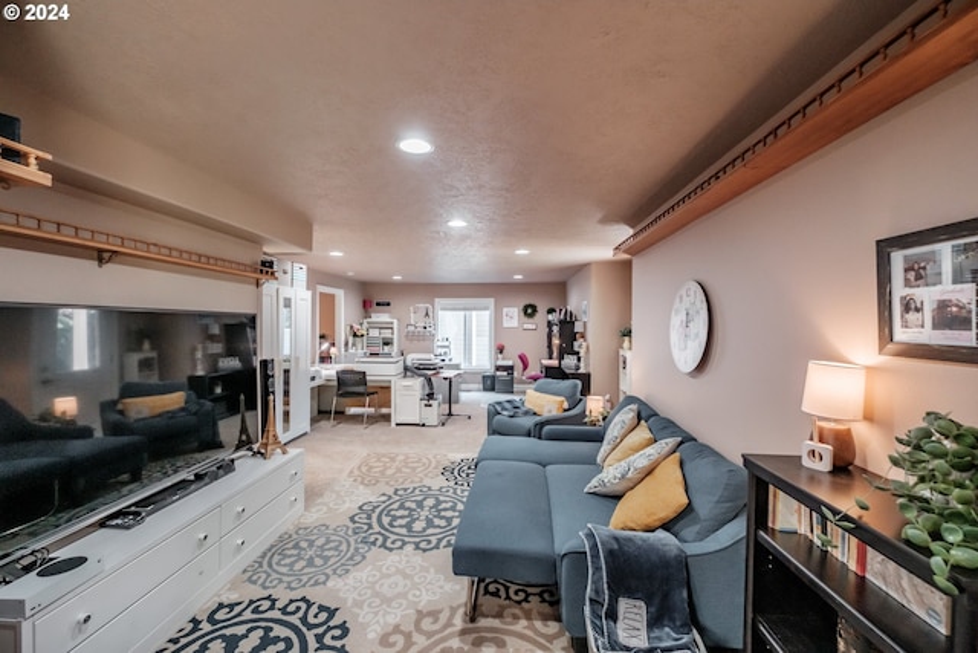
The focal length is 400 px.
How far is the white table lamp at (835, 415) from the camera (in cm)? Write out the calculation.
Edges: (837, 362), (825, 471)
Actual size: about 35.1 cm
Size in pixels = sqrt((837 - 825)^2 + (471 - 362)^2) = 110 px
Depth = focal length * actual size / size in pixels = 400 * 35.1 / 110 = 127.6 cm
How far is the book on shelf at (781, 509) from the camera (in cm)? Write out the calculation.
Edges: (780, 490), (780, 531)
Actual size: about 13.6 cm
Size in pixels = 531 - 490 = 41 px
Depth = focal length * actual size / size in pixels = 400 * 13.6 / 41 = 132.7 cm
